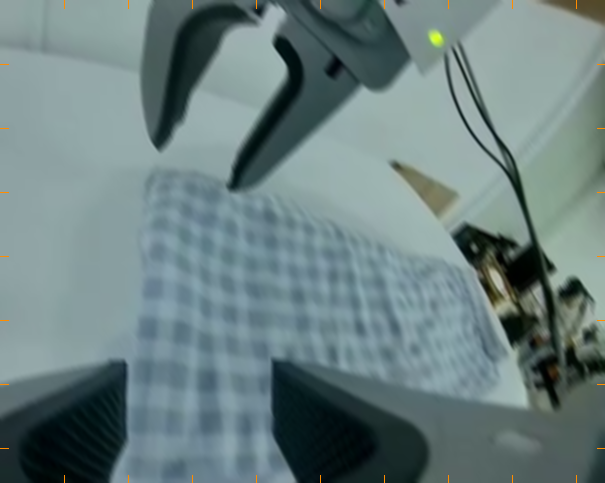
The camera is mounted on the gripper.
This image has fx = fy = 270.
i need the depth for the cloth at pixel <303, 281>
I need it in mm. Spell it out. two hundred fifty-one millimetres
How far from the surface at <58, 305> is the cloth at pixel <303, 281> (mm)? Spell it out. one hundred ninety-seven millimetres
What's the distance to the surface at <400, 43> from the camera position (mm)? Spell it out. one hundred eleven millimetres
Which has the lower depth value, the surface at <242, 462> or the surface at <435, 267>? the surface at <242, 462>
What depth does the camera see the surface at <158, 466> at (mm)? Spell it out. one hundred two millimetres
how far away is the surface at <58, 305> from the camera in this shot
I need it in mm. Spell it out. one hundred fifteen millimetres
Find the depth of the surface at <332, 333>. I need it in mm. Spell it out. two hundred thirty-four millimetres
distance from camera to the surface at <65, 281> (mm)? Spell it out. one hundred twenty-five millimetres
